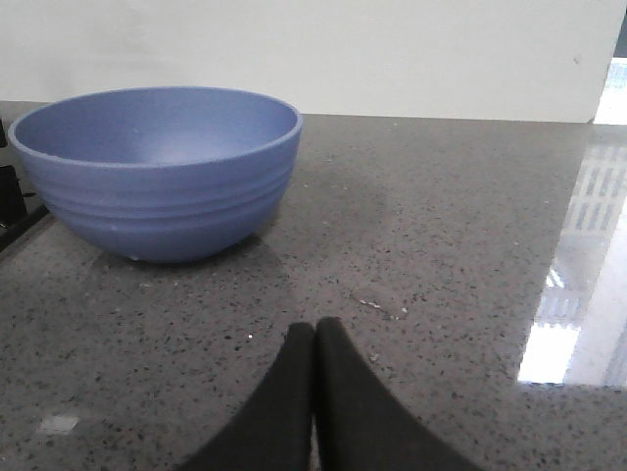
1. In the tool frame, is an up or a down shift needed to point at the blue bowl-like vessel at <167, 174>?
up
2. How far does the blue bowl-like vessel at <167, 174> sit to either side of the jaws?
left: 6.2 centimeters
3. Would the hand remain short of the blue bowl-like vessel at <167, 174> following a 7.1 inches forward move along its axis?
no
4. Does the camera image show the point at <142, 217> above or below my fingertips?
above
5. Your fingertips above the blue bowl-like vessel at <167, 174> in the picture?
no
